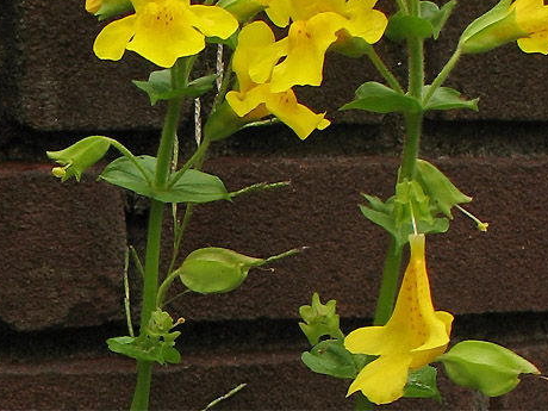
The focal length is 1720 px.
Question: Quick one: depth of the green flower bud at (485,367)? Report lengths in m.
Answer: 0.416

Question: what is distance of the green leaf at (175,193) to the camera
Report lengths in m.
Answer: 0.436

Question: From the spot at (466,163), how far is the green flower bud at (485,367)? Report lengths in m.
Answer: 0.157

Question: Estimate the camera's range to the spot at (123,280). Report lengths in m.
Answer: 0.548

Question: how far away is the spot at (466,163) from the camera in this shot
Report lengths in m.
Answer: 0.566

